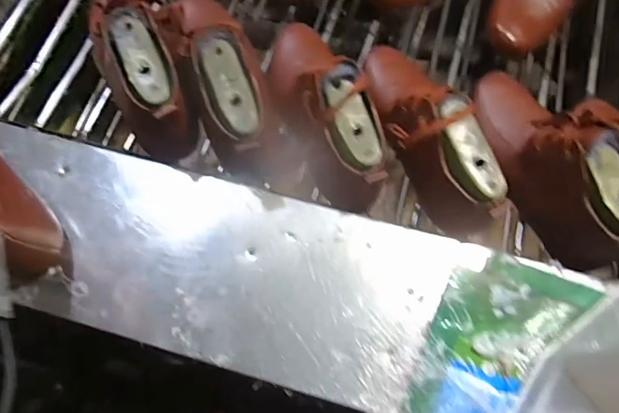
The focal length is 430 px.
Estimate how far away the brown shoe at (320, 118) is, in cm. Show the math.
Edges: (285, 25), (372, 206)
Real size across the view ≈ 24.3 cm
Size in pixels = √((372 − 285)² + (206 − 25)²) = 201 px
Distance = focal length × real size ÷ size in pixels = 430 × 24.3 ÷ 201 = 52.0 cm
